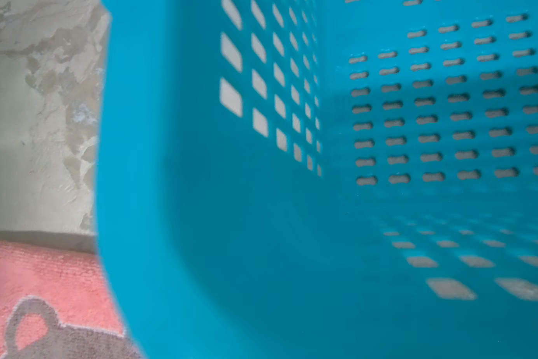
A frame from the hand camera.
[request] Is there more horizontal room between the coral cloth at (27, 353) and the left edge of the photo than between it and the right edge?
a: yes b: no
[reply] b
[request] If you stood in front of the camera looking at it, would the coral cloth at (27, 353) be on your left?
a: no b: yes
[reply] a
